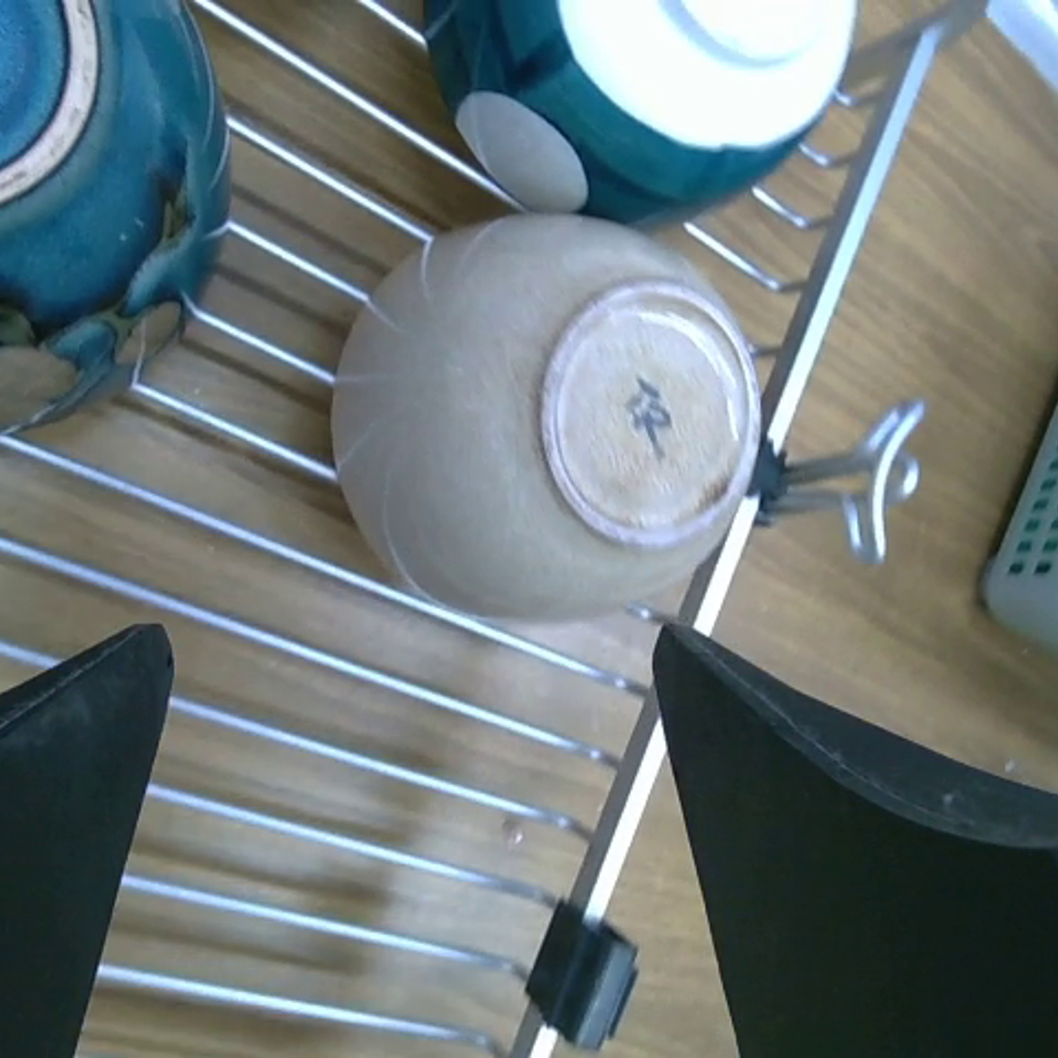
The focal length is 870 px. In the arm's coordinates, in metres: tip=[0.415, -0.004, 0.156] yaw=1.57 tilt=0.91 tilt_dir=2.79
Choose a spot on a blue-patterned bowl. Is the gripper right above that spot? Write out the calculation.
Blue-patterned bowl: pixel (629, 111)
Going straight down, the gripper lands at: (254, 585)
Error right in the image: about 0.071 m
Error up in the image: about 0.119 m
Image right, in the arm's axes = (cos(yaw), sin(yaw)) = (cos(1.57), sin(1.57)) = (0.001, 1.000)
Image up, in the arm's axes = (-sin(yaw), cos(yaw)) = (-1.000, 0.001)
Move = error right * image right + error up * image up = 0.071 * (0.001, 1.000) + 0.119 * (-1.000, 0.001) = (-0.119, 0.071) m
Goal = tip + move = (0.415, -0.004) + (-0.119, 0.071) = (0.296, 0.067) m
Distance to move = sqrt((-0.119)^2 + 0.071^2) = 0.139 m
Lined up (within 0.02 m)? 0.139 >= 0.02, so no
